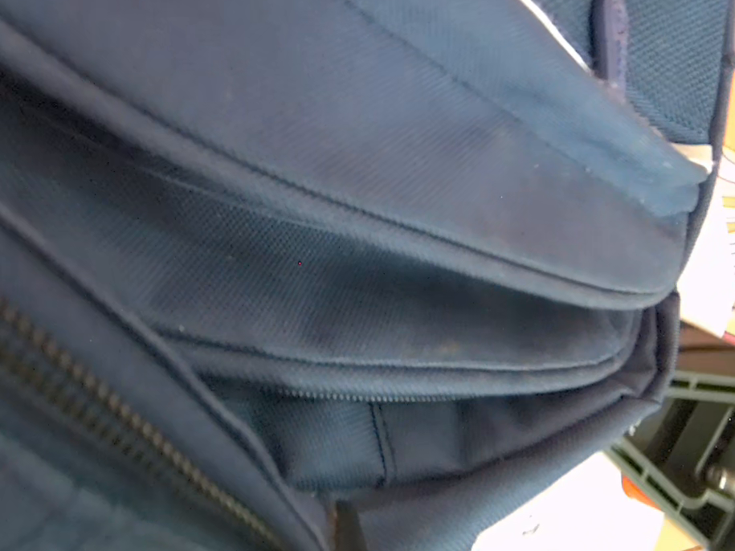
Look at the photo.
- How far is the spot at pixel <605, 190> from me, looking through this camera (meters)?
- Along the camera's viewing axis, the spot at pixel <605, 190> is 0.164 meters out.
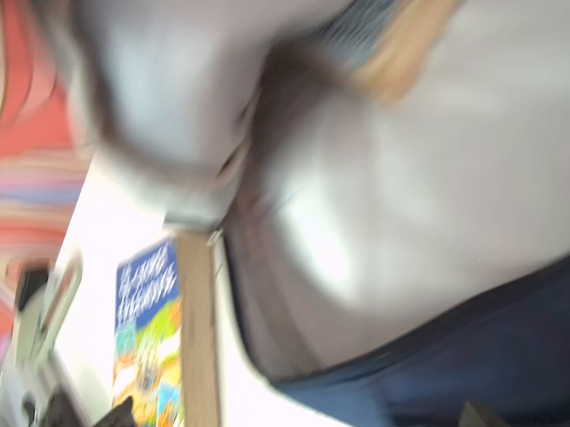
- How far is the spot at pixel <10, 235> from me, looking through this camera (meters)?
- Along the camera's viewing axis, the spot at pixel <10, 235> is 0.536 meters out.
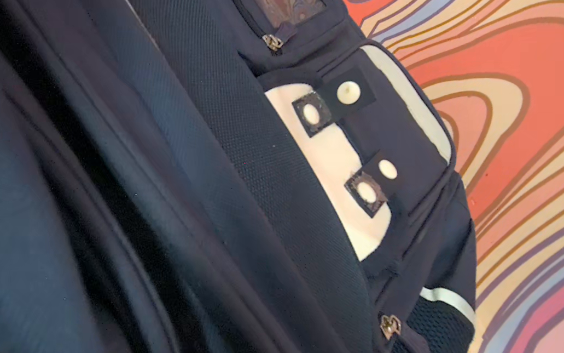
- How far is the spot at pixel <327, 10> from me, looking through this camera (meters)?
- Along the camera's viewing axis, the spot at pixel <327, 10> is 0.355 meters out.
